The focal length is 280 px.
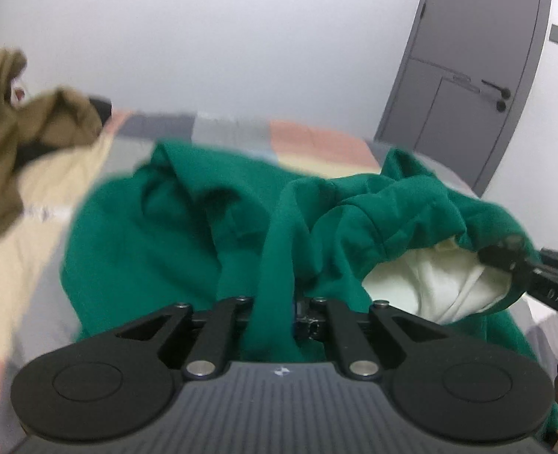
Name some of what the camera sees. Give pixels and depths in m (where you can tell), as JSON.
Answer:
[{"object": "patchwork bed", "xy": [313, 140], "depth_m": 0.605}, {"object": "green hooded garment", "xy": [172, 241]}, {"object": "brown garment", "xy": [43, 125]}, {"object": "grey door", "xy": [468, 81], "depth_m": 1.038}]

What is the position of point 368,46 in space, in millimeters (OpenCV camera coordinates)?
(562, -1137, 1404)

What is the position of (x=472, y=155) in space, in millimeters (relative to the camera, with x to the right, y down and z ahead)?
(959, -358, 1097)

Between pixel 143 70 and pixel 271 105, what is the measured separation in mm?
792

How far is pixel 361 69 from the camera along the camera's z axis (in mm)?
1503

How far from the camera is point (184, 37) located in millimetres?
1165

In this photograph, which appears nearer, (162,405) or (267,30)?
(162,405)

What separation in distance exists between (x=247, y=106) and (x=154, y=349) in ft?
5.388

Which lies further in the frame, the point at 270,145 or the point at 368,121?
the point at 368,121

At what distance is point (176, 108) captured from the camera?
4.651 ft

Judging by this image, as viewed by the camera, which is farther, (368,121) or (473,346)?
(368,121)

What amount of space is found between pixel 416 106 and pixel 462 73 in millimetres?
408

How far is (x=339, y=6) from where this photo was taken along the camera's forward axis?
3.964 feet

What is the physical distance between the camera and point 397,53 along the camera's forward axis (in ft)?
4.774

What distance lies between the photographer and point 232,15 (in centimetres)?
115.0

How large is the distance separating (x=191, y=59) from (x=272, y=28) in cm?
48.2

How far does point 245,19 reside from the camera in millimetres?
1181

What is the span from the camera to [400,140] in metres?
1.615
